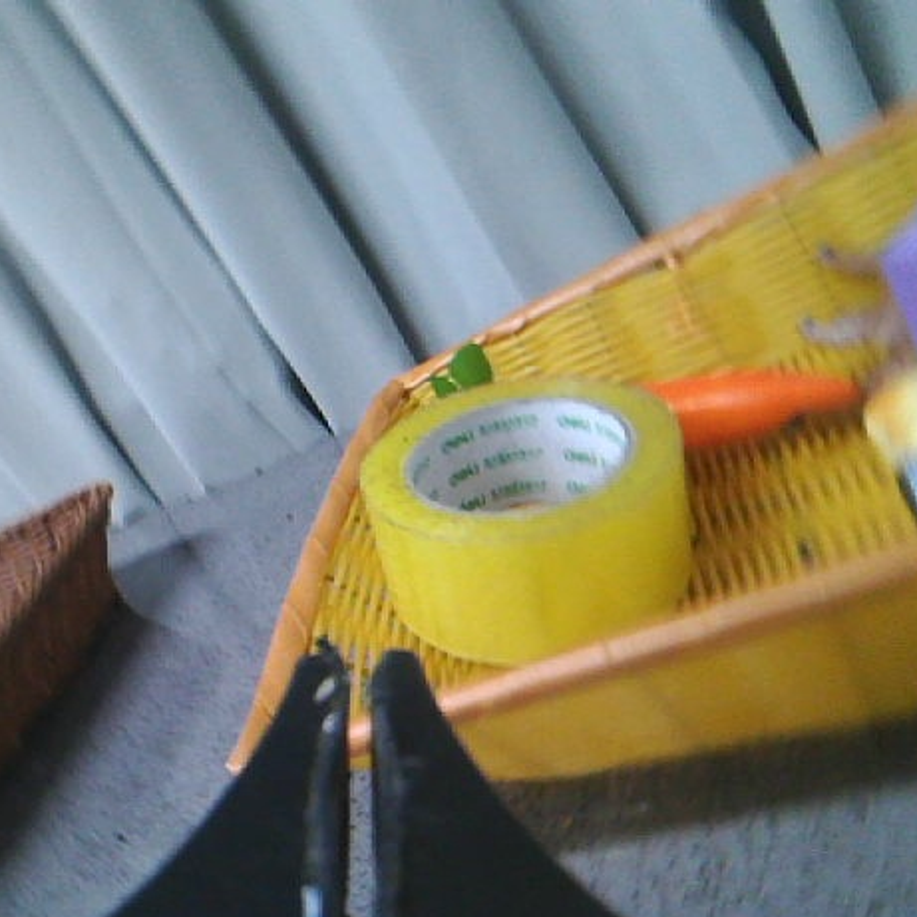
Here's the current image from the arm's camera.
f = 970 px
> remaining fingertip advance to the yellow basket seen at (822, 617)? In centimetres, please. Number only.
8.4
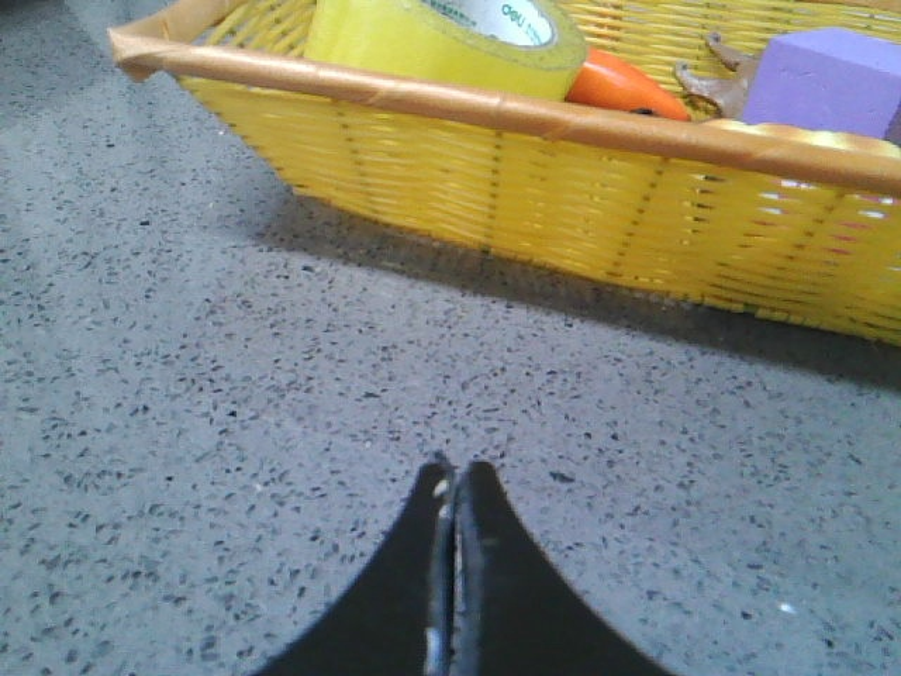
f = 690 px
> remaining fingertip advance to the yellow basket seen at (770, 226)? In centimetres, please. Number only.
9.3
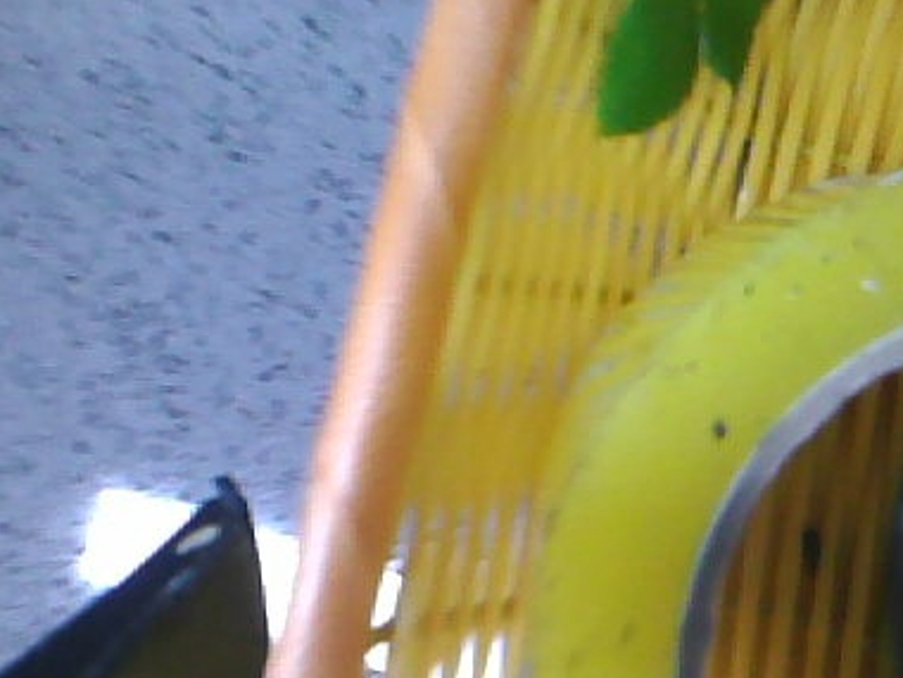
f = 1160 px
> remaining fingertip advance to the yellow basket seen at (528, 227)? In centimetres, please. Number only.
5.2
